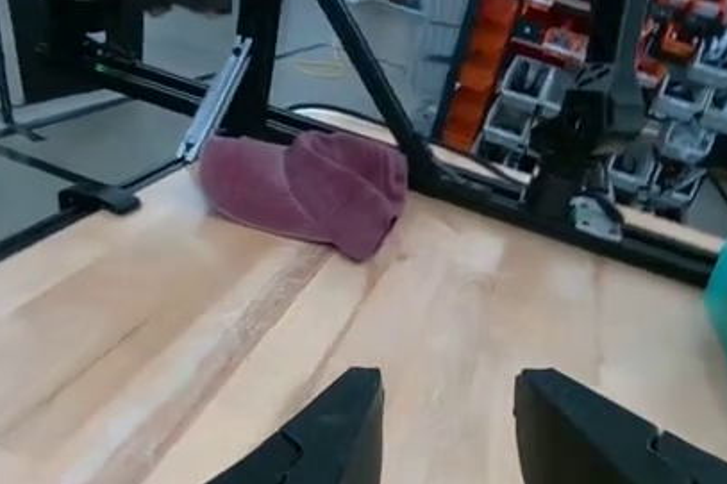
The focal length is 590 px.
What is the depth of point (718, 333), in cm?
54.7
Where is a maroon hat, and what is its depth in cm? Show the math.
Location: (315, 190)
Edge pixels: (204, 149), (400, 212)
Size in pixels = √((400 - 204)² + (212 - 149)²) = 206 px
Actual size ≈ 18.9 cm
Distance = focal length × actual size / size in pixels = 590 × 18.9 / 206 = 54.1 cm
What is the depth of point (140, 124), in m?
2.836
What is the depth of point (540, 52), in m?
2.183
